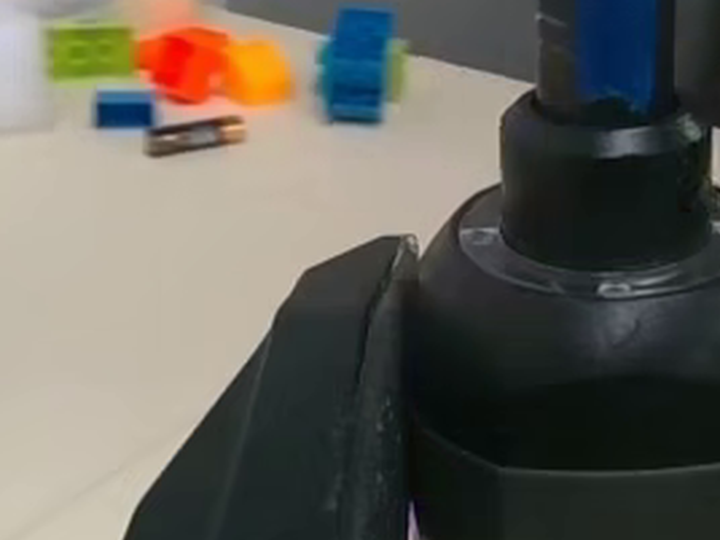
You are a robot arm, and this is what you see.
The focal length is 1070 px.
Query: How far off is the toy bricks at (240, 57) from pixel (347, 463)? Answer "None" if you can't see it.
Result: 62.4 cm
